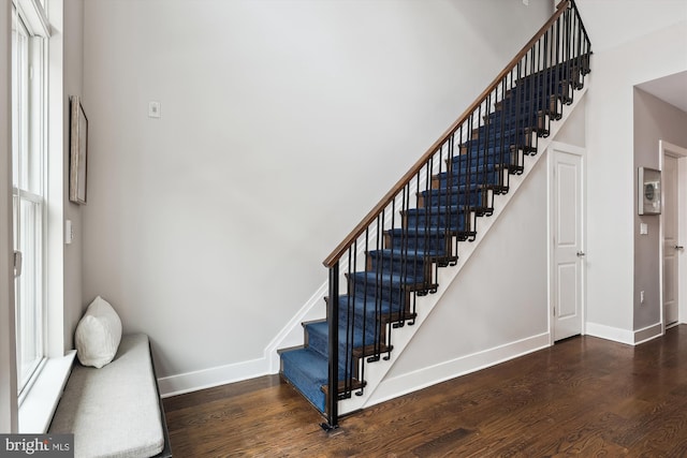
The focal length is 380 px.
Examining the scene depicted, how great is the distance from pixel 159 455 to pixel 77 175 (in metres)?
1.51

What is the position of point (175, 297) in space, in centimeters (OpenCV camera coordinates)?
(-121, 49, 274)

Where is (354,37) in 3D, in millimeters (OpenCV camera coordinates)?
(103, -1760, 3488)

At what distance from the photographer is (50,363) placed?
1.86m

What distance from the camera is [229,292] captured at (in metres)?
2.92

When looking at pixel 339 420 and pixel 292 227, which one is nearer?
pixel 339 420

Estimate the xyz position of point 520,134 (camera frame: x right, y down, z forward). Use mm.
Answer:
(1712, -916, 3691)

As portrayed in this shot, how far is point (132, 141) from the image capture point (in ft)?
8.48

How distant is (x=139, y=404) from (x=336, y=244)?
6.63 feet

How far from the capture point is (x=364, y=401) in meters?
2.52

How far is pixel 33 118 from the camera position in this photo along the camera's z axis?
1.79m

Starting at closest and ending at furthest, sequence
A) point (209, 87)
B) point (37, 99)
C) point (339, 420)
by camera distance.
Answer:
point (37, 99), point (339, 420), point (209, 87)

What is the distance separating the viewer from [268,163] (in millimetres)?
3062

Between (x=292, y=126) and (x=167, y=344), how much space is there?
6.32 feet

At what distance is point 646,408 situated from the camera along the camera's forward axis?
8.25 ft

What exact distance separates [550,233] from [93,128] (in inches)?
158

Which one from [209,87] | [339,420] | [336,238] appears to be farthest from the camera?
[336,238]

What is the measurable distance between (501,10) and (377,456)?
199 inches

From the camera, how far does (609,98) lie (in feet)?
13.2

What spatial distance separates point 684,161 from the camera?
184 inches

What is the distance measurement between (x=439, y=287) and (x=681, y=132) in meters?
4.05

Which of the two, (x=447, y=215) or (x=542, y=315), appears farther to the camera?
(x=542, y=315)

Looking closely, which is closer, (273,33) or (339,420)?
(339,420)
